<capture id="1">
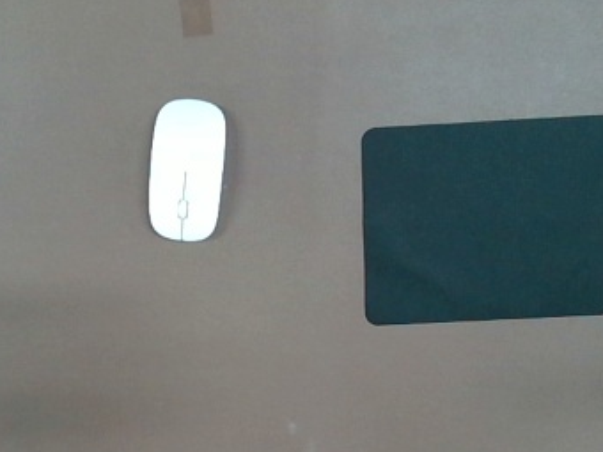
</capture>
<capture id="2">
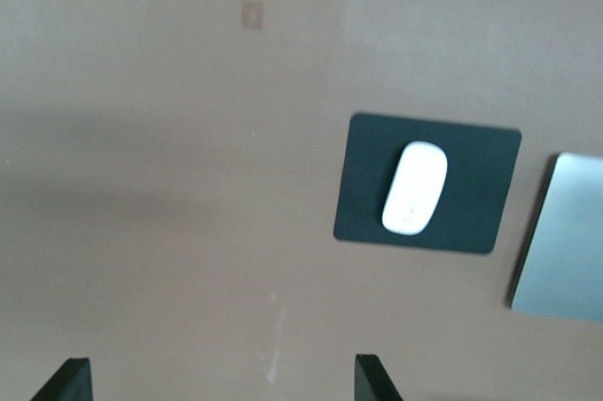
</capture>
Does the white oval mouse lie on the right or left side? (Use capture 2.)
right
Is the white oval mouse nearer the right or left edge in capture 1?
left
